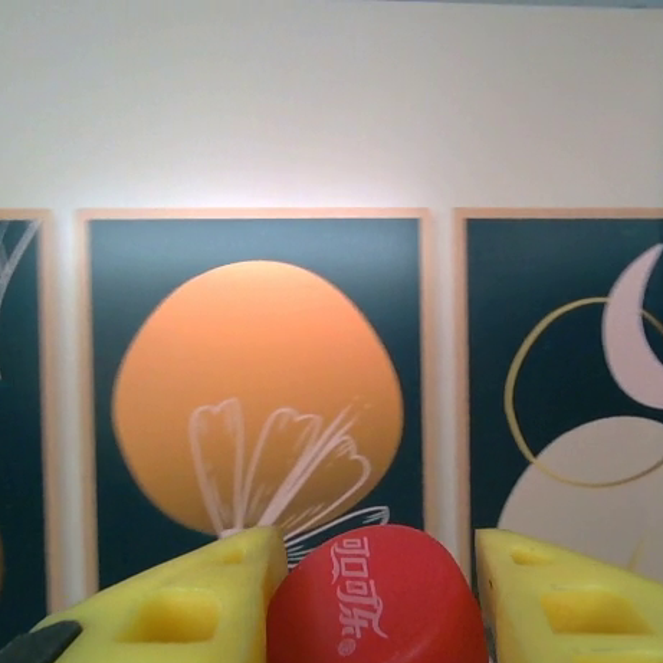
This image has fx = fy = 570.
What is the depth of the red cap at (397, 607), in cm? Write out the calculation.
Actual span ≈ 2.7 cm
Edge pixels: (269, 607), (478, 607)
Span in pixels = 478 − 269 = 209 px
Depth = focal length × actual span / span in pixels = 570 × 2.7 / 209 = 7.4 cm
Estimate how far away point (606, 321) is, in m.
0.555
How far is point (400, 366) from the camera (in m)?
0.539
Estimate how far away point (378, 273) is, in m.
0.536
